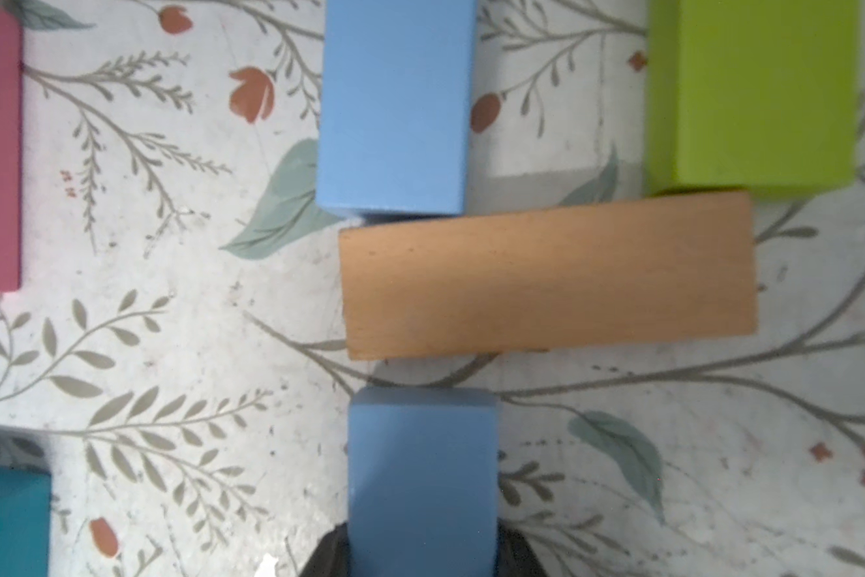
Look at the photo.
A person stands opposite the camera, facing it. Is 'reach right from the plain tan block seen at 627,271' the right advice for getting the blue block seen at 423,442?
yes

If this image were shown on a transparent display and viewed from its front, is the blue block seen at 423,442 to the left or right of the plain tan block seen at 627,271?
left

